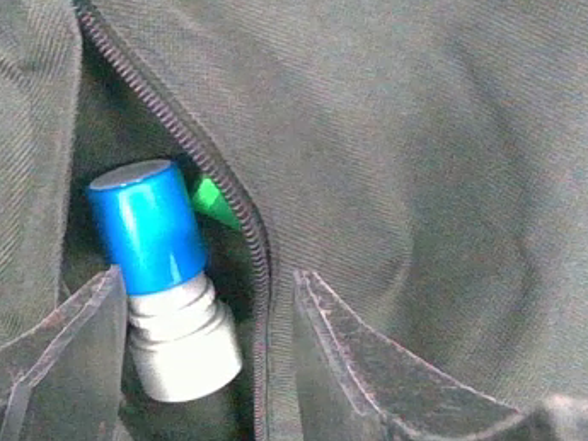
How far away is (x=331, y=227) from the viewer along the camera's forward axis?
0.183 metres

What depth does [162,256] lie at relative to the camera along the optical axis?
16.5 centimetres

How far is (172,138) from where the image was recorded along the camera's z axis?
0.175 meters

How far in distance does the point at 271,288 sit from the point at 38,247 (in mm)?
61

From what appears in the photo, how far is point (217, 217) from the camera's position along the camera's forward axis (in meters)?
0.181

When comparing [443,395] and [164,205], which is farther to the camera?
[164,205]

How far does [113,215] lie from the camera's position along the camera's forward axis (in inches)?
6.36

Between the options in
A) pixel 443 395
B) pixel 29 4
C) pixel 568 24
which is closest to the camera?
pixel 443 395

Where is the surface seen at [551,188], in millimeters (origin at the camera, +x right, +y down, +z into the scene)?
(67, -9, 181)

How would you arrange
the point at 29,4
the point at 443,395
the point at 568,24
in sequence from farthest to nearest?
the point at 568,24
the point at 29,4
the point at 443,395

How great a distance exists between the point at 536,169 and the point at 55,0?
4.99 inches

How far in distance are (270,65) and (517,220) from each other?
79 mm

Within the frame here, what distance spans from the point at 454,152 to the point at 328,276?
48 mm

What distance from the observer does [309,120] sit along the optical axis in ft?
0.572

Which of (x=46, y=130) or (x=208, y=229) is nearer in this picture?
(x=46, y=130)

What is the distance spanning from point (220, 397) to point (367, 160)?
86 mm

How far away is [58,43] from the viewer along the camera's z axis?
14.3cm

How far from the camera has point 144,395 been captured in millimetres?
199

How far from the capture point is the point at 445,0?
17.0 centimetres

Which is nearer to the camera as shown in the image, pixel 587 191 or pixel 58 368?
pixel 58 368

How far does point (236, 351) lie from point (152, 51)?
8.4 cm

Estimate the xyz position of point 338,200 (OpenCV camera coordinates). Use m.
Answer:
(0.012, -0.006, 0.182)

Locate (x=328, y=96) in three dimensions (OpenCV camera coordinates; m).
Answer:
(0.009, -0.032, 0.174)
